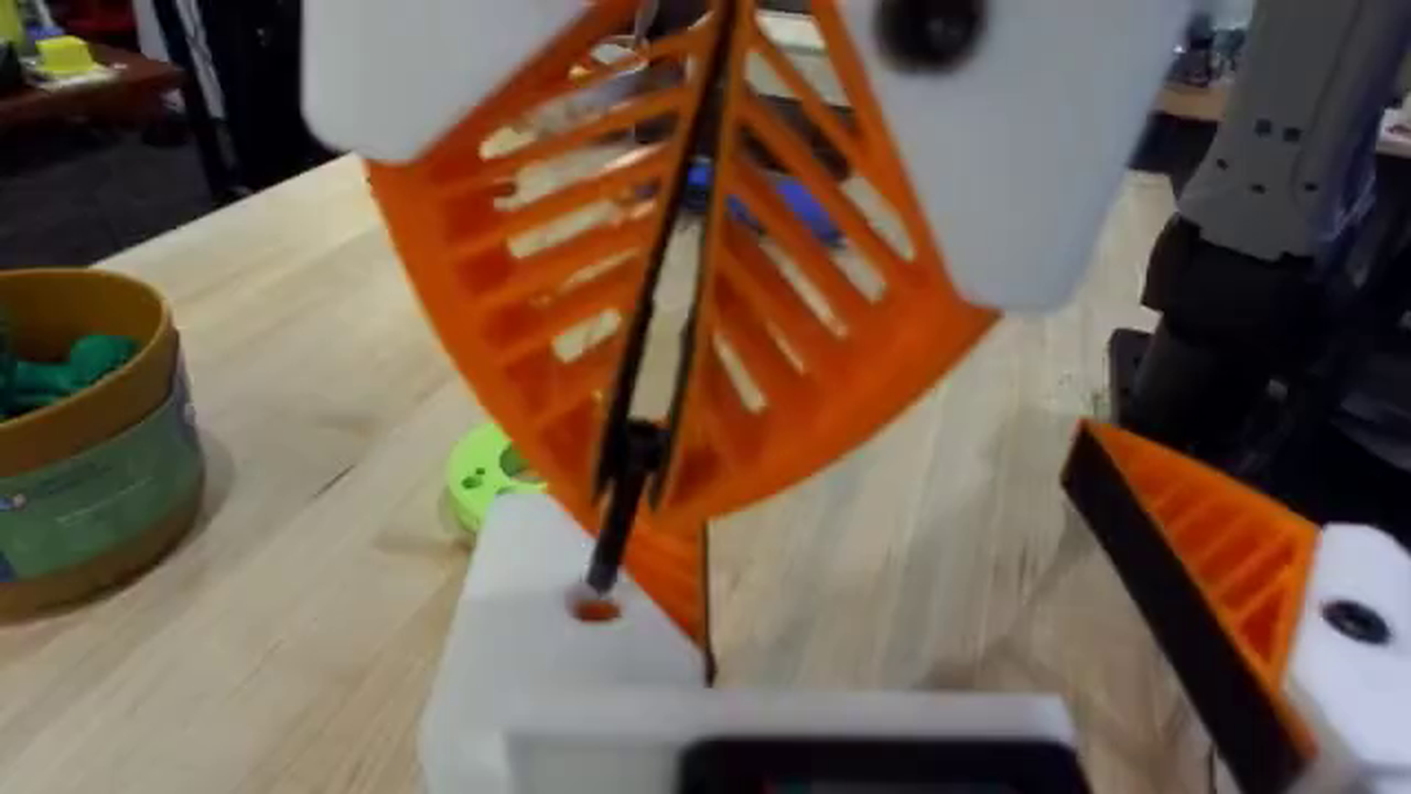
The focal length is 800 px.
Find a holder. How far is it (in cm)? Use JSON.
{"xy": [554, 642], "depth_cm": 10.7}
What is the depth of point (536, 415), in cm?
13.3
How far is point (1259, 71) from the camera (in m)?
0.348
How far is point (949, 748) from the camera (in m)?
0.099
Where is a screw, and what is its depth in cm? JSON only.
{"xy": [638, 448], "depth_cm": 14.2}
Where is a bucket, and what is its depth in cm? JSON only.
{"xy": [89, 466], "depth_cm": 31.2}
